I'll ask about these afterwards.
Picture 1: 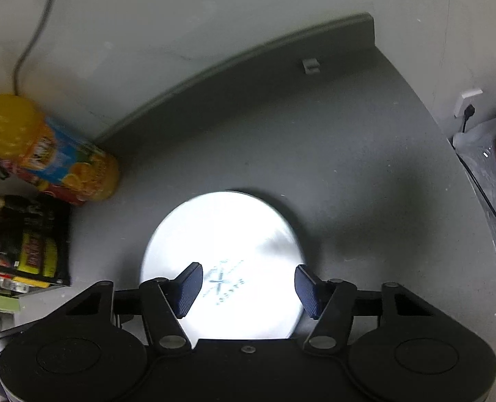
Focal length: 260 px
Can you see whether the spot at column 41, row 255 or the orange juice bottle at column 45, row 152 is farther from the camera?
the spot at column 41, row 255
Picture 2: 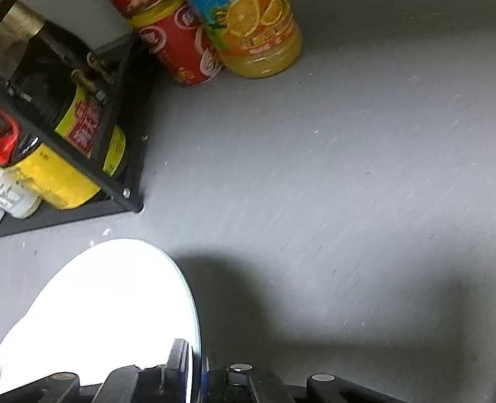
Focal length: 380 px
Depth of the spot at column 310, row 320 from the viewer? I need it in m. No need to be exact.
around 0.23 metres
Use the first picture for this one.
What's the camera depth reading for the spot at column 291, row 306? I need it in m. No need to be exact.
around 0.19 metres
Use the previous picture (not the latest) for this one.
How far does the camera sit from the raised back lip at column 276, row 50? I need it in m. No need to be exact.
around 0.28 metres
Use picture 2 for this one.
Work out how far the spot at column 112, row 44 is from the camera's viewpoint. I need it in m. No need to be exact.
around 0.39 metres
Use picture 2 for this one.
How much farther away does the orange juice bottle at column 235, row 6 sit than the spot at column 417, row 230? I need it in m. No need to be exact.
around 0.05 metres
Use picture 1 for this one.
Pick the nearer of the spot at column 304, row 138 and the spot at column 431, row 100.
the spot at column 304, row 138
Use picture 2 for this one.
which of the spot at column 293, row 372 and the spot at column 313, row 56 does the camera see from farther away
the spot at column 313, row 56
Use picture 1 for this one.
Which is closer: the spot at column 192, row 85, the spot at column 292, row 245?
the spot at column 292, row 245
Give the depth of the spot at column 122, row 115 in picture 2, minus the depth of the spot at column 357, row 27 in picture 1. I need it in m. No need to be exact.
0.11 metres
